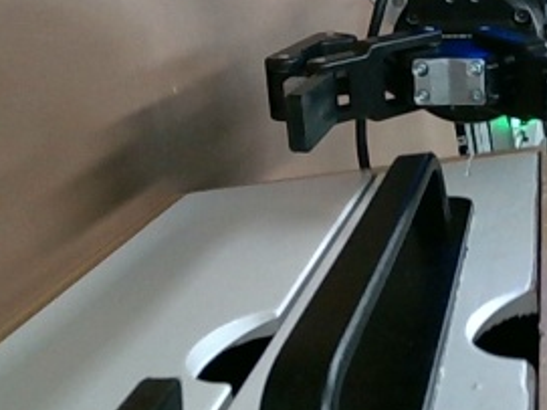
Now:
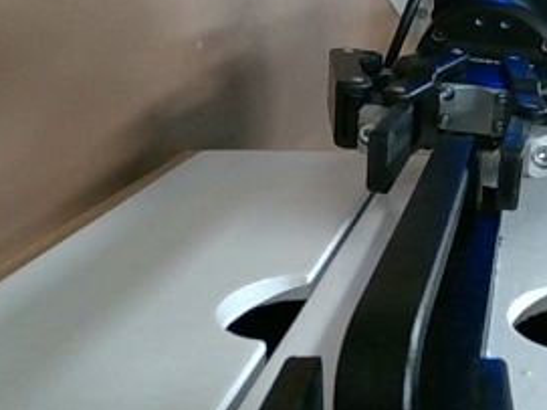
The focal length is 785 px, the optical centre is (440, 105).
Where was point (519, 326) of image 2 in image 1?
[480, 337]
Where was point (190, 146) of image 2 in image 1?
[178, 188]
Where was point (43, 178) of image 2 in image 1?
[24, 245]
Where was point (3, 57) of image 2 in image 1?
out of view
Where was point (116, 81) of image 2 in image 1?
[89, 139]
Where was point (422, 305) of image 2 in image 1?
[342, 341]
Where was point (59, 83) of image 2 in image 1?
[29, 151]
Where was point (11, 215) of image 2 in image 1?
out of view
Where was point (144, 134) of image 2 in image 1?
[126, 185]
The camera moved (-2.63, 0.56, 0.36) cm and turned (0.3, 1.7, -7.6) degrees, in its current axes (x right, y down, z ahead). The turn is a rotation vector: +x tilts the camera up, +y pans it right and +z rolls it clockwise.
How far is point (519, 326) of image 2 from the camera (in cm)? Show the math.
Same point in image 1: (480, 337)
Lens distortion: small
With the camera's turn undone = (480, 337) rotated by (-0.3, -1.7, 7.6) degrees = (425, 343)
Parallax in x = 425 − 519 = -94 px
Pixels from centre = 425 − 440 = -15 px
Depth = (focal length × move right − pixels from centre × move ahead) / parallax = (785 × (-2.63) − (-15) × 0.36) / (-94) = (-2064.55 − (-5.4)) / (-94) = -2059.15 / (-94) = 21.9 cm
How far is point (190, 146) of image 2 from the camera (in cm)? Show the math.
Same point in image 1: (178, 188)
Lens distortion: small
With the camera's turn undone = (178, 188) rotated by (-0.3, -1.7, 7.6) degrees = (143, 156)
Parallax in x = 143 − 190 = -47 px
Pixels from centre = 143 − 440 = -297 px
Depth = (focal length × move right − pixels from centre × move ahead) / parallax = (785 × (-2.63) − (-297) × 0.36) / (-47) = (-2064.55 − (-106.92)) / (-47) = -1957.63 / (-47) = 41.7 cm
